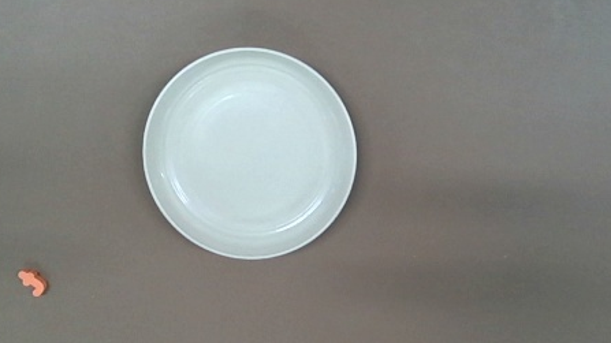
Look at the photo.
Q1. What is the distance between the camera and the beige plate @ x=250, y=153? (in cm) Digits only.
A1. 51

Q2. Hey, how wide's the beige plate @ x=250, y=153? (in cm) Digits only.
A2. 20

